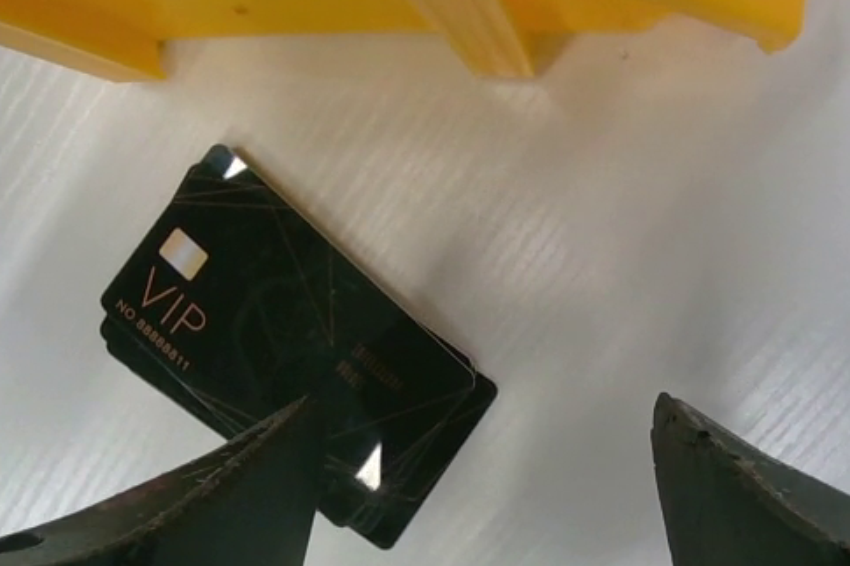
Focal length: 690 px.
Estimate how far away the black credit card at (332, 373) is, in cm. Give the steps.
Physical size ≈ 9.4 cm
Opposite edges: (147, 235), (449, 461)
Size in the image = √((449 − 147)² + (461 − 235)²) = 377 px
Distance from the camera = focal length × physical size / size in the image = 690 × 9.4 / 377 = 17.2 cm
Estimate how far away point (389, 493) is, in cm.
17.2
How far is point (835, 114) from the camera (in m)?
0.15
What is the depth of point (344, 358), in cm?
16.8
